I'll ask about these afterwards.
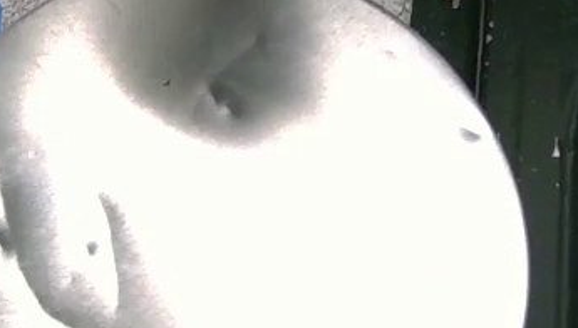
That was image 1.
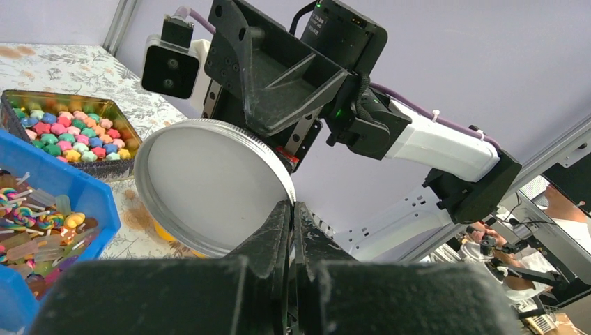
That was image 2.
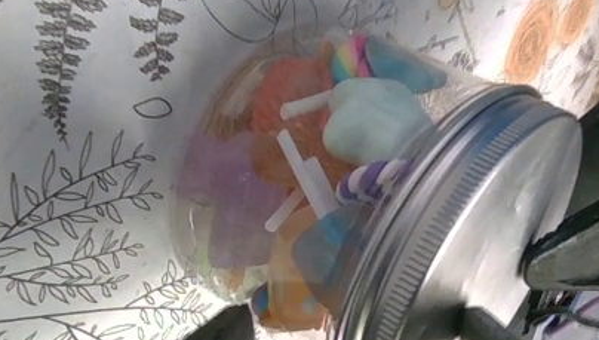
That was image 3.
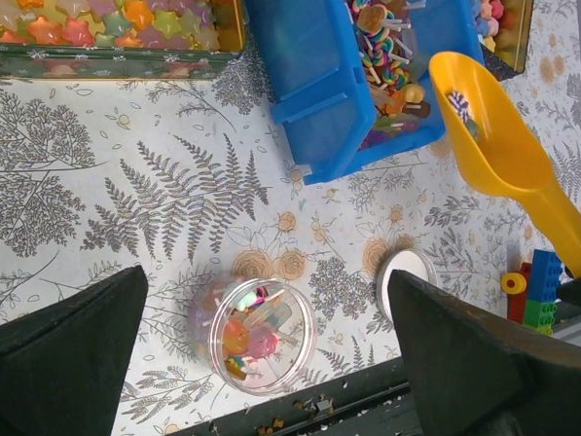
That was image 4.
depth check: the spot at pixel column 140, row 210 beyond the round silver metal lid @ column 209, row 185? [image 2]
Yes

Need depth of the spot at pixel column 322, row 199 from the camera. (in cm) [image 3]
12 cm, roughly.

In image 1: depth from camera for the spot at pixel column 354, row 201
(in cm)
9 cm, roughly.

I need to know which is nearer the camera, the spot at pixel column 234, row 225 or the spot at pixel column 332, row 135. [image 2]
The spot at pixel column 234, row 225, it seems.

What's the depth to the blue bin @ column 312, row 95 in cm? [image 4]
I'd estimate 32 cm.

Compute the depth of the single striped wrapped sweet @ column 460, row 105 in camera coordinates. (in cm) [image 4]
It's about 31 cm away.

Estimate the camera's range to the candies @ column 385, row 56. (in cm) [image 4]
The depth is 38 cm.

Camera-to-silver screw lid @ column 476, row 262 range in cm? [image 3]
It's roughly 13 cm from the lens.

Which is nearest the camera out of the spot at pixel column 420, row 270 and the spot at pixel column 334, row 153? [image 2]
Closer: the spot at pixel column 420, row 270

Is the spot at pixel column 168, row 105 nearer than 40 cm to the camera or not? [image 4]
Yes

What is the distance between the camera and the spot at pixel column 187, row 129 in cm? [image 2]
Its depth is about 14 cm.

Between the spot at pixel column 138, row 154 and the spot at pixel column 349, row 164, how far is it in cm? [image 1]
Roughly 3 cm.

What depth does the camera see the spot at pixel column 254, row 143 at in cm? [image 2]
The spot at pixel column 254, row 143 sits about 14 cm away.

